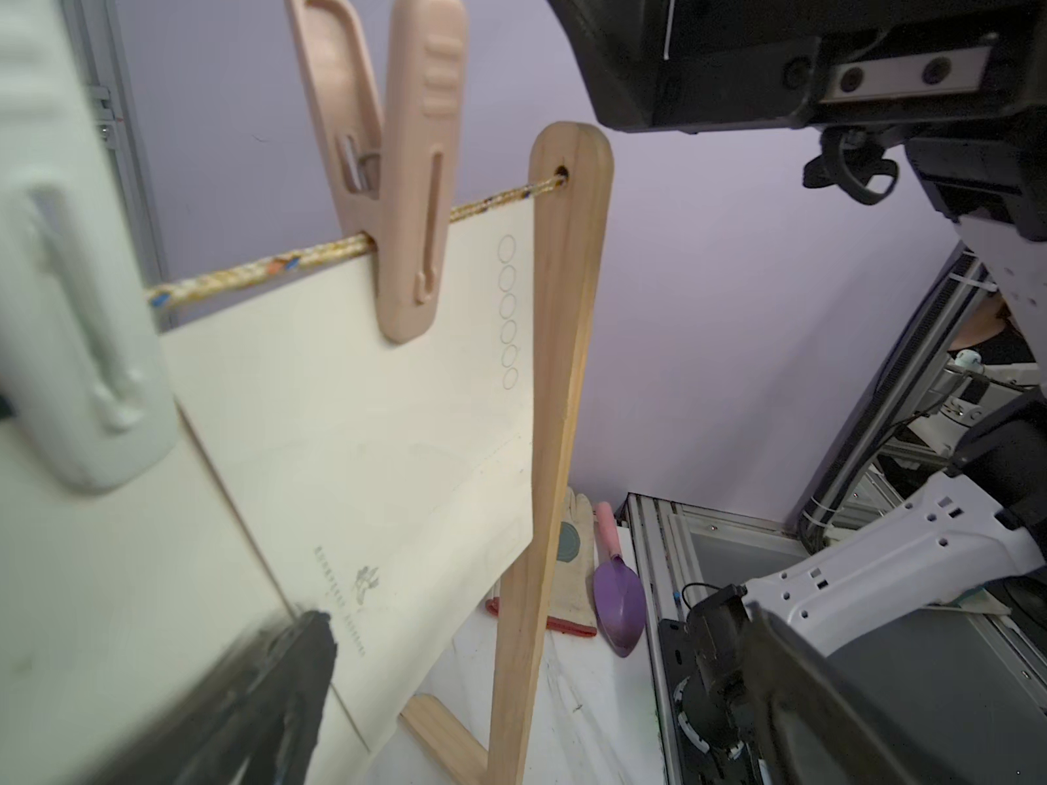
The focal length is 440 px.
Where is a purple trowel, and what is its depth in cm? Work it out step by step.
Position in the image: (618, 584)
Edges: (601, 502), (628, 653)
Size in pixels = sqrt((628 - 601)**2 + (653 - 502)**2) = 153 px
True size ~ 19.7 cm
Distance = focal length * true size / size in pixels = 440 * 19.7 / 153 = 56.7 cm
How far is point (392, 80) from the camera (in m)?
0.07
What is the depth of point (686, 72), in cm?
15.3
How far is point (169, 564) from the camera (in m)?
0.07
